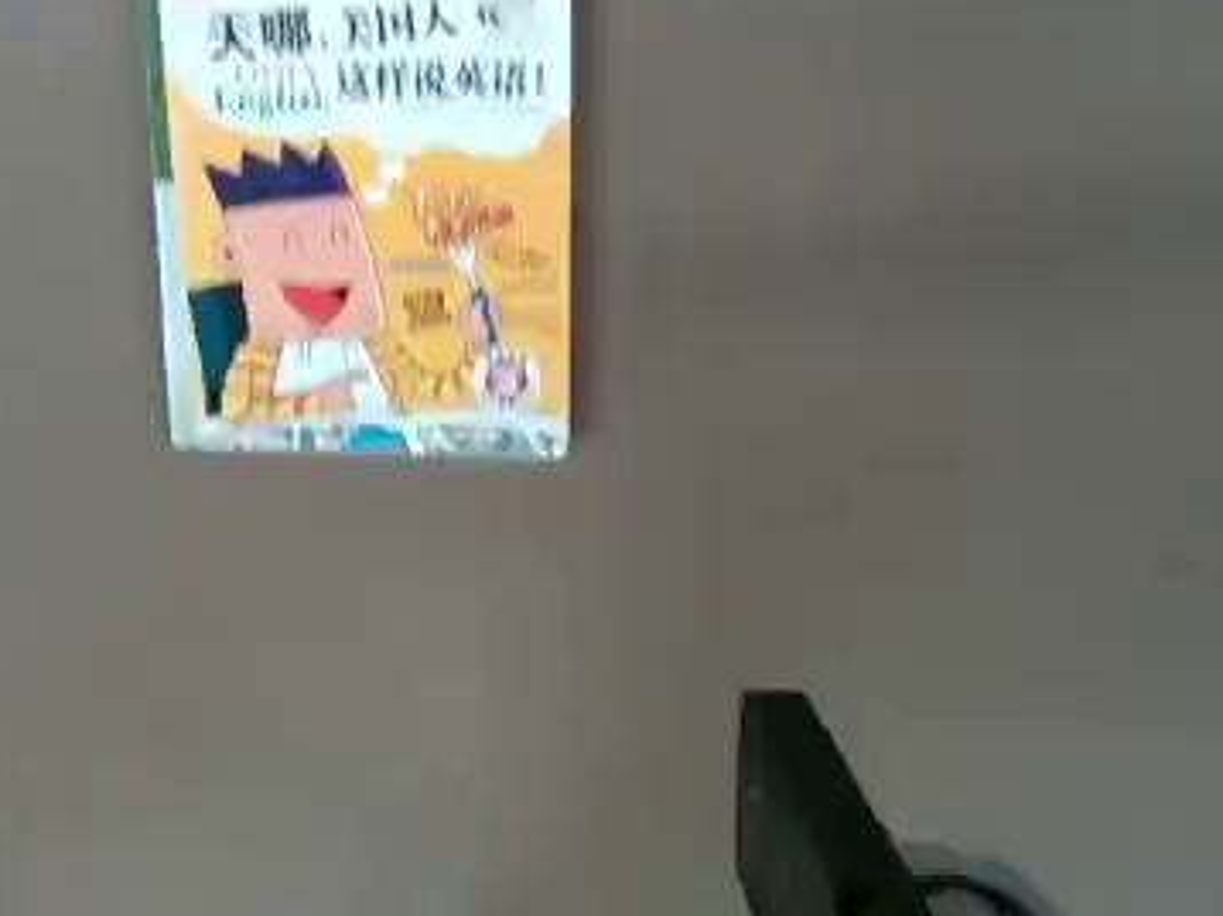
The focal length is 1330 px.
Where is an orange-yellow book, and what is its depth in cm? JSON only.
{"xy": [370, 196], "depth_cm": 58.8}
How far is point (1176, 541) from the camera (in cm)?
61.8
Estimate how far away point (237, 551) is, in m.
0.67
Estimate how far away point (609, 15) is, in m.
0.58
